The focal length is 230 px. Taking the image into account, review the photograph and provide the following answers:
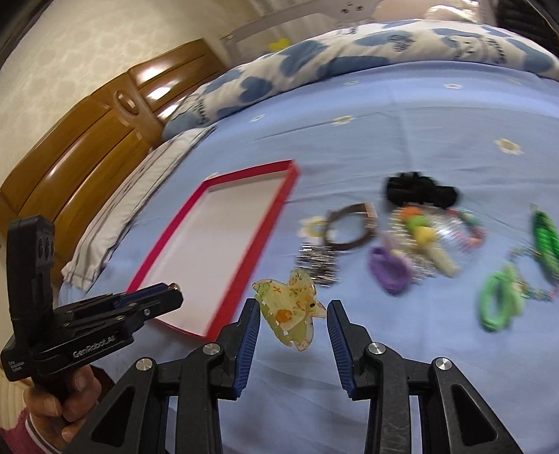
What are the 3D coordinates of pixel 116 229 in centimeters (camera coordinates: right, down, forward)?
(-47.6, -0.4, 55.4)

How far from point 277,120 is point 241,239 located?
0.42 m

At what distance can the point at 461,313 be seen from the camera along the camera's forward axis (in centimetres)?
12.9

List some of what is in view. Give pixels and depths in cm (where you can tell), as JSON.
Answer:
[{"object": "brown bracelet", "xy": [349, 228]}, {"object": "purple hair tie", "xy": [390, 270]}, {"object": "tray", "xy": [227, 238], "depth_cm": 32.4}, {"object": "black scrunchie", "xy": [418, 189], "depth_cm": 20.1}, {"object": "chain", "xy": [317, 264]}]

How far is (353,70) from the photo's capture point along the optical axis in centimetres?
66.2

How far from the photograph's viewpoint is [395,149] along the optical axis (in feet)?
1.00

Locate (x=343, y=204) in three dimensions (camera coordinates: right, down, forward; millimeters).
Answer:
(77, -27, 273)

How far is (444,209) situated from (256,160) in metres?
0.37

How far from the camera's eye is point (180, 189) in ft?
1.86

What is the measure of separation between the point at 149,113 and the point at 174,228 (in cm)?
102.5

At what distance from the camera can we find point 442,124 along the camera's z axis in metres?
0.30

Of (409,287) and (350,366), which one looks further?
(409,287)

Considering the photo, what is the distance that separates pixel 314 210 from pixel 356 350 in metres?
0.23

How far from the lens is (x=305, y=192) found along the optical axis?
0.32 metres

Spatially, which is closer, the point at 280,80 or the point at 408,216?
the point at 408,216

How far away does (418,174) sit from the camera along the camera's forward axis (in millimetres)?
226

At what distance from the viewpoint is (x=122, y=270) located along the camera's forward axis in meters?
0.42
